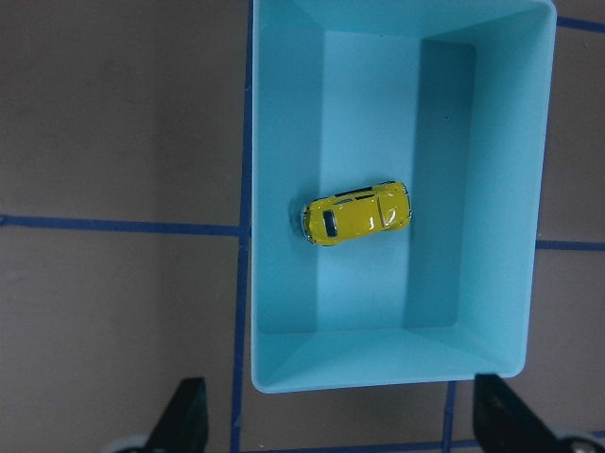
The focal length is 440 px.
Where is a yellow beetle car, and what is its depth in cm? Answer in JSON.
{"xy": [352, 214], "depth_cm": 40.6}
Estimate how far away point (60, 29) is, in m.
0.388
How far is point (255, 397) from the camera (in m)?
0.459
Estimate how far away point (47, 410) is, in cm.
42.7
